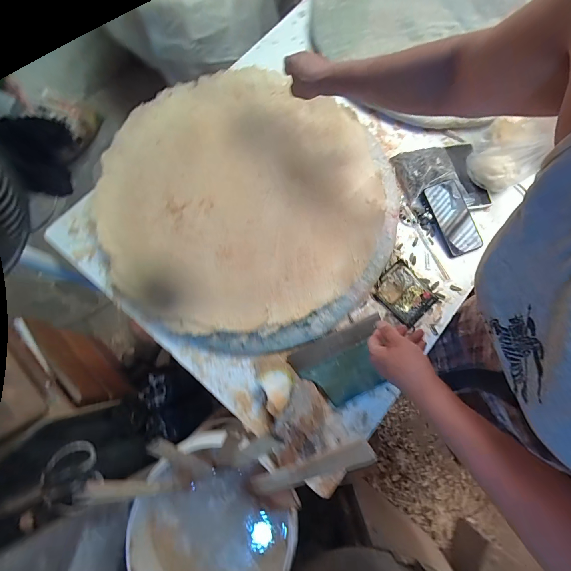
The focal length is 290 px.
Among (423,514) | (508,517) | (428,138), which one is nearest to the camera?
(508,517)

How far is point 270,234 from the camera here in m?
0.618

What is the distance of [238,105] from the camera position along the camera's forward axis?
69.4 cm

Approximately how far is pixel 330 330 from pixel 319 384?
0.105 metres

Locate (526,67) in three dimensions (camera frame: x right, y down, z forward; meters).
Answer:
(0.221, -0.200, 0.269)

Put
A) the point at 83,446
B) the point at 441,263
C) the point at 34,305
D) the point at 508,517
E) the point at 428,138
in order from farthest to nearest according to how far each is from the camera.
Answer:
the point at 34,305, the point at 428,138, the point at 441,263, the point at 83,446, the point at 508,517

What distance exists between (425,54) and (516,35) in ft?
0.613

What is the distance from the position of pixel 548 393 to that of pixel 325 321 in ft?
1.251

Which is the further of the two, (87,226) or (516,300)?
(87,226)

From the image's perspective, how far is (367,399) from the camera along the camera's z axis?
0.550 m

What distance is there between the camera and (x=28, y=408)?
708 mm

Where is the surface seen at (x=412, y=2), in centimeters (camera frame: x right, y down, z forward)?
(32.9, -73.6, 76.1)

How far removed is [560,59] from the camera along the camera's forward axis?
0.782ft

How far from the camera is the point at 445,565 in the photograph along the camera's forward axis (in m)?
1.012

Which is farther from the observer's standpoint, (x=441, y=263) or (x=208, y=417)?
(x=208, y=417)

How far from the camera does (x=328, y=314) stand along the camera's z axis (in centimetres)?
57.7

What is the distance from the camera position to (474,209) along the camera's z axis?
0.638m

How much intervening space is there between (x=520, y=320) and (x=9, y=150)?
1870 millimetres

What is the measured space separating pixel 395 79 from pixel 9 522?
3.269ft

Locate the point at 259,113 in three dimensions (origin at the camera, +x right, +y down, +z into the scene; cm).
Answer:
(-6.1, -39.9, 68.0)

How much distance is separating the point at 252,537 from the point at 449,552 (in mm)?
908

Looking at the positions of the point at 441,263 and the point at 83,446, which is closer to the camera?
the point at 83,446

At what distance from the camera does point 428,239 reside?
633 millimetres
